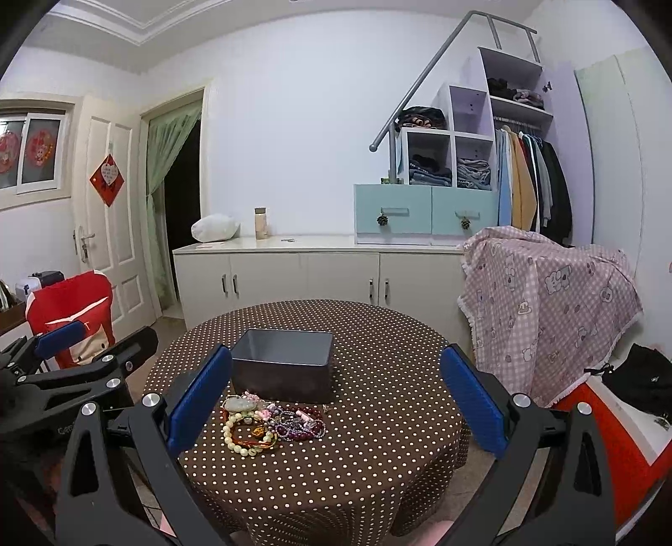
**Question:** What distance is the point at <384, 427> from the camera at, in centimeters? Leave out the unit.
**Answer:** 27.5

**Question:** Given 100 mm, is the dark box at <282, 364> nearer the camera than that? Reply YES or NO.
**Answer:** NO

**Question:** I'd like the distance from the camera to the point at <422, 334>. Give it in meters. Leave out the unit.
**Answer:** 0.500

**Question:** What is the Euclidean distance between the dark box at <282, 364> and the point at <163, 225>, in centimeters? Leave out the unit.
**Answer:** 264.2

